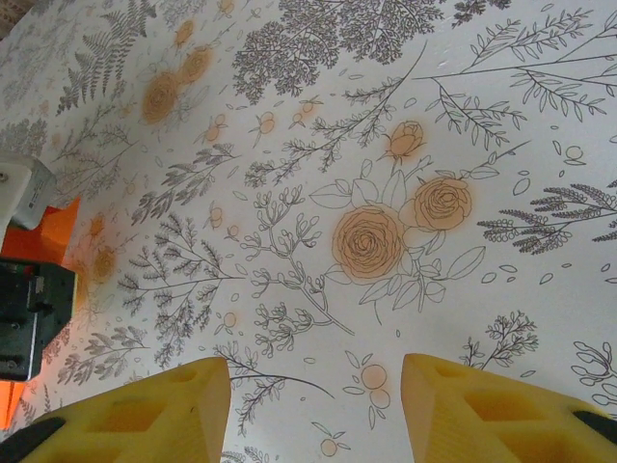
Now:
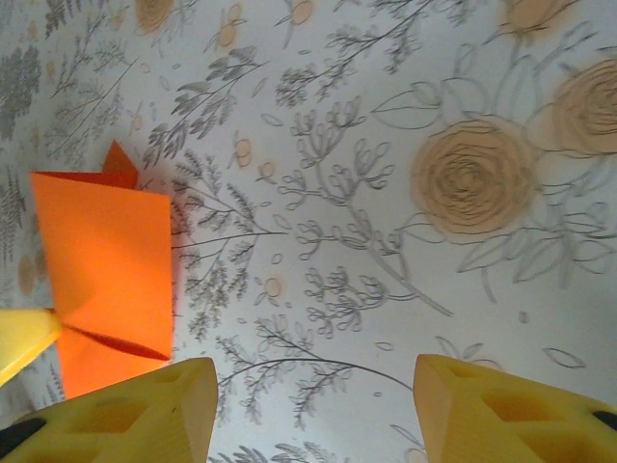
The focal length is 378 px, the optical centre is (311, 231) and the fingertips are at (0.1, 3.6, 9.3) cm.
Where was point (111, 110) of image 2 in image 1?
[108, 177]
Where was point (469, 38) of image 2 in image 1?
[368, 156]
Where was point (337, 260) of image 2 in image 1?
[280, 298]
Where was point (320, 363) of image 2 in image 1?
[262, 378]
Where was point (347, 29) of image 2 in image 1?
[296, 141]
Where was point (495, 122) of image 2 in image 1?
[382, 207]
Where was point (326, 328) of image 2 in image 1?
[268, 350]
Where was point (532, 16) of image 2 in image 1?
[402, 148]
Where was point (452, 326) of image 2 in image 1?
[355, 342]
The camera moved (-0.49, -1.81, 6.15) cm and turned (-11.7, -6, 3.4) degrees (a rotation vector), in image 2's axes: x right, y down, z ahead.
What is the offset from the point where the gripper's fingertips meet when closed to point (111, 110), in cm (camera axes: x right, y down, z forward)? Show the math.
Same point in image 1: (108, 177)
Lens distortion: small
Without the rotation = (108, 177) rotated by (11.7, 6, -3.4) degrees = (143, 111)
Disparity in x = 143 − 111 = 32 px
Pixels from centre = 143 − 311 = -168 px
Depth = (focal length × move right − pixels from centre × move ahead) / disparity = (378 × (-0.49) − (-168) × 6.15) / 32 = (-185.22 − (-1033.2)) / 32 = 847.98 / 32 = 26.5 cm
Right of the camera ≈ -14.3 cm
Down from the camera ≈ -8.5 cm
From the fingertips = (right, down, depth) − fingertips = (-14.3, -8.5, 26.5) − (0.1, 3.6, 9.3) = (-14.4, -12.1, 17.2) cm
Between the fingers? no
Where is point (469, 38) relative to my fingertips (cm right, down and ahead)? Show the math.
Same point in image 1: (368, 156)
Lens distortion: small
Without the rotation = (368, 156) rotated by (11.7, 6, -3.4) degrees = (407, 64)
Disparity in x = 407 − 469 = -62 px
Pixels from centre = 407 − 311 = 96 px
Depth = (focal length × move right − pixels from centre × move ahead) / disparity = (378 × (-0.49) − 96 × 6.15) / (-62) = (-185.22 − 590.4) / (-62) = -775.62 / (-62) = 12.5 cm
Right of the camera = (x − centre x) × depth / focal length = (469 − 311) × 12.5 / 378 = 5.2 cm
Down from the camera = (y − centre y) × depth / focal length = (38 − 231) × 12.5 / 378 = -6.4 cm
From the fingertips = (right, down, depth) − fingertips = (5.2, -6.4, 12.5) − (0.1, 3.6, 9.3) = (5.1, -10.0, 3.2) cm
Between the fingers? no
